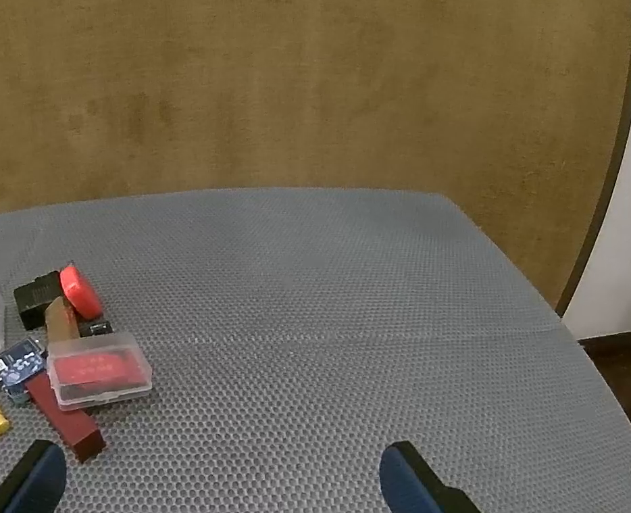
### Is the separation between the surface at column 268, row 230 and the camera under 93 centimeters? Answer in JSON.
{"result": true}

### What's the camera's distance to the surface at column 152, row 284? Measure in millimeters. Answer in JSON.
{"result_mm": 385}

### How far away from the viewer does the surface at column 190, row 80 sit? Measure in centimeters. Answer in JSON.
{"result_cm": 49}

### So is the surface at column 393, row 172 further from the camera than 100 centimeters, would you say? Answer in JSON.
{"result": false}

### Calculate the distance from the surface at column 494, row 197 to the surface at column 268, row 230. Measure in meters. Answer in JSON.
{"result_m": 0.44}

